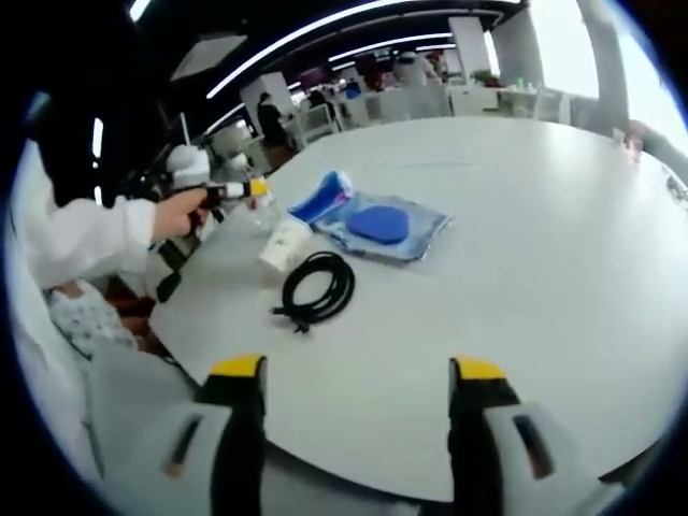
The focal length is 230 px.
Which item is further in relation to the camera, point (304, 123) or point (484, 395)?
point (304, 123)

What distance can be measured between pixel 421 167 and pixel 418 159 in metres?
0.056

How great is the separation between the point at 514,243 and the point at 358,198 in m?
0.275

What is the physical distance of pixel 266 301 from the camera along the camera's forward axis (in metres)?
0.312

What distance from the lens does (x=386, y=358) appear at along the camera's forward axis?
0.202 meters

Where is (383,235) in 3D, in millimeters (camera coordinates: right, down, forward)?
(41, -36, 318)

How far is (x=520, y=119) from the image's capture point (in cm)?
64.9

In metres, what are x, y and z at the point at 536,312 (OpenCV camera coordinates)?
(0.190, 0.053, 0.173)

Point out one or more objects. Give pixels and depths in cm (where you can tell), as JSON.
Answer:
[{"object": "white tube", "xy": [285, 243], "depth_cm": 31.5}, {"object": "blue packet", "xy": [328, 196], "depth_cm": 40.0}, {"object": "coiled black cable", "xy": [318, 285]}, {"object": "white round table", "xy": [539, 269], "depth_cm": 20.4}]

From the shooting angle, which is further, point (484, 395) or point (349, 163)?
point (349, 163)

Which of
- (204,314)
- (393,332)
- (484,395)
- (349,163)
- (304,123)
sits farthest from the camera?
(304,123)

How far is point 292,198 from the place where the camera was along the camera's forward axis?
563 millimetres

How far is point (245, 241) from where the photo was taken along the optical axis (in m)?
0.475

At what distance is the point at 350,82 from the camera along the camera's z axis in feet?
13.661

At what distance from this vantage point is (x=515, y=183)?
0.333 meters

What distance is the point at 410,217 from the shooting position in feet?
1.082

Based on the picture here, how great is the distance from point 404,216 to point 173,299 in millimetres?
551

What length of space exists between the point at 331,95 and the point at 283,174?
3151 millimetres
